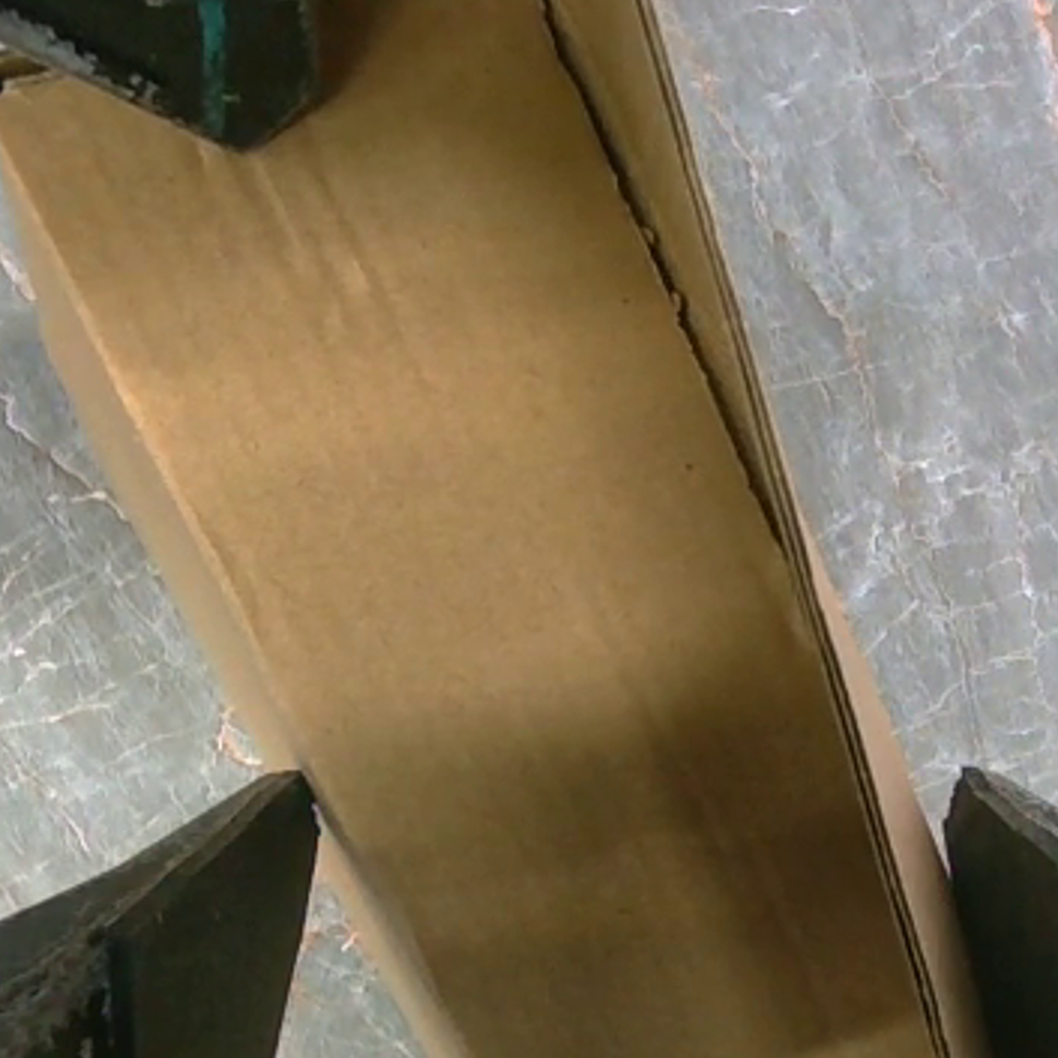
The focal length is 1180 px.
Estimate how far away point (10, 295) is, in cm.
27.1
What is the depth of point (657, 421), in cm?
12.9
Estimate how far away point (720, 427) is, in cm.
13.0
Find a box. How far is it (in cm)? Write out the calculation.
Pixel: (502, 627)
Edges: (307, 778), (836, 604)
Size in the image = √((836 - 307)² + (778 - 604)²) = 557 px
Actual size ≈ 6.3 cm
Depth = focal length × actual size / size in the image = 1180 × 6.3 / 557 = 13.3 cm
